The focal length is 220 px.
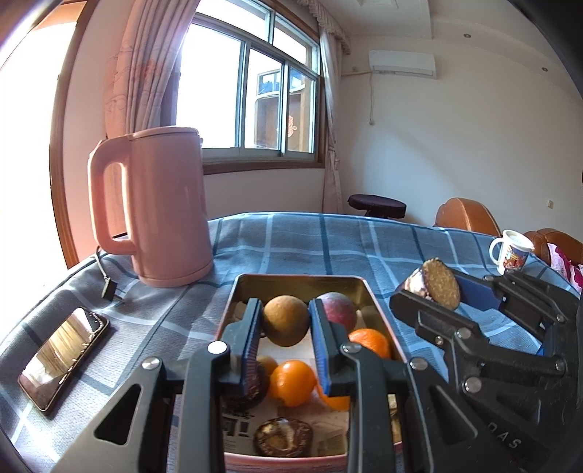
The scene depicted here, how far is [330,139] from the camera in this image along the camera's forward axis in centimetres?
219.7

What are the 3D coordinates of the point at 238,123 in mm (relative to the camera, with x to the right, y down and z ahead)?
(-313, -839, 1297)

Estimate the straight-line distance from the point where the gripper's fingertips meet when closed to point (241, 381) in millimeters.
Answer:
66

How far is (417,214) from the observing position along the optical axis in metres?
2.197

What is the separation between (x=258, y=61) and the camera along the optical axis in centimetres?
125.6

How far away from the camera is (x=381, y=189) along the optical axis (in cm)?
234.8

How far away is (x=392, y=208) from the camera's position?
6.236 ft

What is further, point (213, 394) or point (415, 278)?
point (415, 278)

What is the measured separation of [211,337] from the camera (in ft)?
0.703

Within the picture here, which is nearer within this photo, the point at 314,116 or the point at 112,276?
the point at 112,276

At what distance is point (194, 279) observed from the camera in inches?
12.43

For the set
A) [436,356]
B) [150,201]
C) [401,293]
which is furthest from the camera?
[150,201]

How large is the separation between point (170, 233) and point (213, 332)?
0.154 meters

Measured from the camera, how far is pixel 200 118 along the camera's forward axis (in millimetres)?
1080

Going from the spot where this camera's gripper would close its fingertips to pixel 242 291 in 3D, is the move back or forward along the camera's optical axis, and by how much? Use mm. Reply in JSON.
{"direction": "forward", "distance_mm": 128}

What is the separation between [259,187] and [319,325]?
1.551 m

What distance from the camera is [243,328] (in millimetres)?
92

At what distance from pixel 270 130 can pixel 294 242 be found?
1577 mm

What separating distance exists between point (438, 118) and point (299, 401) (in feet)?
8.963

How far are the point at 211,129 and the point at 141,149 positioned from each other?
3.798 ft

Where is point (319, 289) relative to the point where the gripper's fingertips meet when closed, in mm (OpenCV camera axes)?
(41, 14, 131)

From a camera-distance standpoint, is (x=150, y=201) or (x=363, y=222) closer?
(x=150, y=201)

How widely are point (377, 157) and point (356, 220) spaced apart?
2.247 meters

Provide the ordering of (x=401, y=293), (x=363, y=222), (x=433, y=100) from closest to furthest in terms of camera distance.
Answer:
(x=401, y=293)
(x=363, y=222)
(x=433, y=100)

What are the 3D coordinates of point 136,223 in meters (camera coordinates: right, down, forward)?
(-0.209, -0.036, 0.261)

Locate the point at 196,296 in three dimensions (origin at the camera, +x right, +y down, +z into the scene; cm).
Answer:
(-11.8, 6.4, 27.8)

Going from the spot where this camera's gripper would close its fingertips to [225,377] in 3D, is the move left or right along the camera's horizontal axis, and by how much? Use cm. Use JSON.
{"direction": "left", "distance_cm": 2.1}
